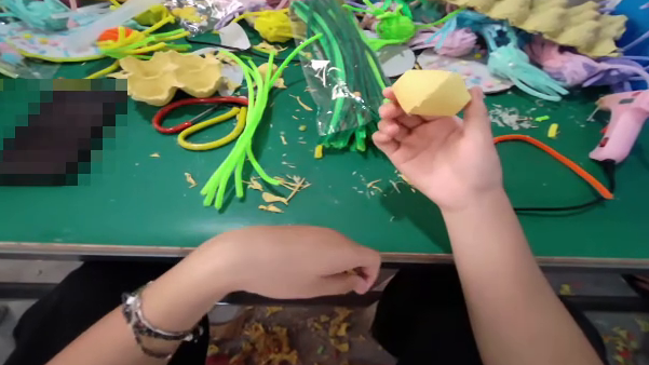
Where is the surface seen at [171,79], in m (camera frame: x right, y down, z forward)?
(-0.175, -0.155, 0.379)

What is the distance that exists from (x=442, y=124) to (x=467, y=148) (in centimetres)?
3.6

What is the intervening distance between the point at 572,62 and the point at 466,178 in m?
0.347

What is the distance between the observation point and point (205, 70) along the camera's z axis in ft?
1.290

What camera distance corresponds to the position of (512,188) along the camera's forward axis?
1.235ft

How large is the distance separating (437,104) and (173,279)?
20.6 centimetres

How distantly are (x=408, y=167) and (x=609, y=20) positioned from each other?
0.445 m

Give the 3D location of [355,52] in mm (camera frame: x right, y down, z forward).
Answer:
(37, -204, 389)

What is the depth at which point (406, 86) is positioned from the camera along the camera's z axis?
21.7 cm

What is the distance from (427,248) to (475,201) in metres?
0.091

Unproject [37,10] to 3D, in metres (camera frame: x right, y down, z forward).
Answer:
(-0.387, -0.305, 0.422)

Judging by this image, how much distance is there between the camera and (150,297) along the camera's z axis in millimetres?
215

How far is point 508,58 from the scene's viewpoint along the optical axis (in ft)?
1.432

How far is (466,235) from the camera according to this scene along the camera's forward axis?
0.889 ft

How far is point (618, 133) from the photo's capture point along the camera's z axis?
0.379 metres

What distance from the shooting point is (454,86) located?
20.9cm

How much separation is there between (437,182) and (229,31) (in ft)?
1.300

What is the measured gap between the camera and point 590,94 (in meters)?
0.476
